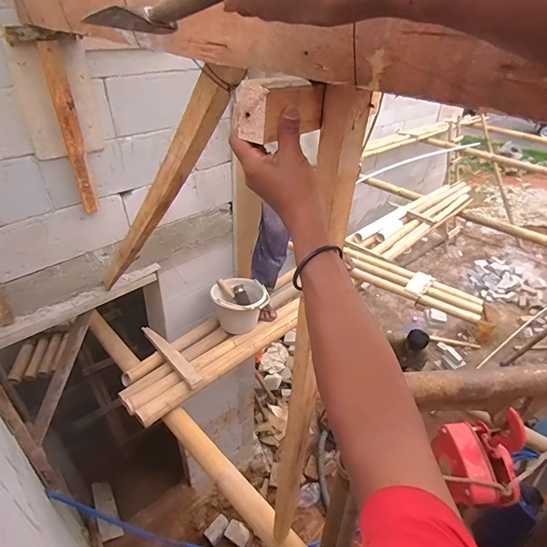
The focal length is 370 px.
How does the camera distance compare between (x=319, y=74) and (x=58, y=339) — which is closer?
(x=319, y=74)

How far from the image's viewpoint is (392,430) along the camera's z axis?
0.303 m

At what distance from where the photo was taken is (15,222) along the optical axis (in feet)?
4.106

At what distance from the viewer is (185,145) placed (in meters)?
0.720

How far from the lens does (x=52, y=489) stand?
1738 mm

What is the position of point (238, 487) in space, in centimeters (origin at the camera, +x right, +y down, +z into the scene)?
(-12.4, 76.5, 132.9)

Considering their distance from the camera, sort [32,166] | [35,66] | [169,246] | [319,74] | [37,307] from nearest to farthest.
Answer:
[319,74], [35,66], [32,166], [37,307], [169,246]

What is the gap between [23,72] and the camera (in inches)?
42.48

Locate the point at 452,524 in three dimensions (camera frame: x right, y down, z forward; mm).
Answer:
(113, 158, 235)

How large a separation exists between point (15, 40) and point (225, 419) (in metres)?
2.470

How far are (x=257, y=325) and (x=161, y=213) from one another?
1.111 m

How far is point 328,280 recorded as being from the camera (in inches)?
14.36

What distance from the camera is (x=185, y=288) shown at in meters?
1.853

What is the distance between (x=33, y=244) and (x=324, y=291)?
1.319 meters

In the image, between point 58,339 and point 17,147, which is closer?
point 17,147

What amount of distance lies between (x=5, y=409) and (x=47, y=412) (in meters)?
0.399

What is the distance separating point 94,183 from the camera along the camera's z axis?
1354 mm

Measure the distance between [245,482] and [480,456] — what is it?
0.806 meters

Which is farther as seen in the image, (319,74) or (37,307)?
(37,307)

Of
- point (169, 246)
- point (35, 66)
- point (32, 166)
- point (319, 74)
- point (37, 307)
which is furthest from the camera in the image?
point (169, 246)

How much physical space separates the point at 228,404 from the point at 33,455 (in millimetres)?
1285

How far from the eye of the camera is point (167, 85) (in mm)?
1431

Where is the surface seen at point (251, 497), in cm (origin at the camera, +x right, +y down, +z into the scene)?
(-7.6, 79.1, 131.4)
